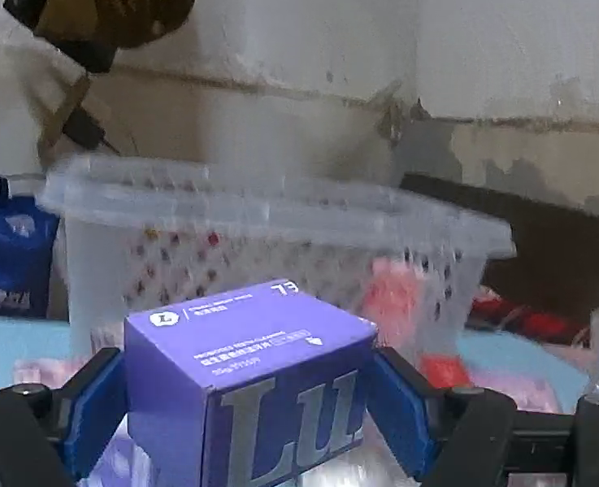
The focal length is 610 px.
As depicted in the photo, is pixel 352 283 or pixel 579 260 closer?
pixel 352 283

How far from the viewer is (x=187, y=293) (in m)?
0.314

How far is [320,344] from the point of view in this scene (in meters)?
0.144

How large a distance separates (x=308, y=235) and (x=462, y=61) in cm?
123.4

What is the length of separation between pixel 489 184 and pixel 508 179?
0.051 m

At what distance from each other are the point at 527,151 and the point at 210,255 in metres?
1.122

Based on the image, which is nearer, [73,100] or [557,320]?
[73,100]

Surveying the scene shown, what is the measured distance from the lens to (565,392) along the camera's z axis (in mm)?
445

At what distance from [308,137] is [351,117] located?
0.134 metres

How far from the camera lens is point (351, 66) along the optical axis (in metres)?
1.349

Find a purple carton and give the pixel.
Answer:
(247, 402)

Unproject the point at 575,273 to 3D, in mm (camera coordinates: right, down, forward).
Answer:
(540, 62, 1102)

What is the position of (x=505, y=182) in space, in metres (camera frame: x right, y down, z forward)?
(0.466, -0.133, 1.308)

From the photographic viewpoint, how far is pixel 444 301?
36.8 centimetres

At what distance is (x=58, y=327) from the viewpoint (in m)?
0.430

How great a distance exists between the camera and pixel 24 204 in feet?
2.975

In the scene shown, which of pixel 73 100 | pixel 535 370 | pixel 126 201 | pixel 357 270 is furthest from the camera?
pixel 73 100

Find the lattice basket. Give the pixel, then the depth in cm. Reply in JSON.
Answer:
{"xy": [279, 248], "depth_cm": 31.8}

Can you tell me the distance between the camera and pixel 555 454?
0.097 metres
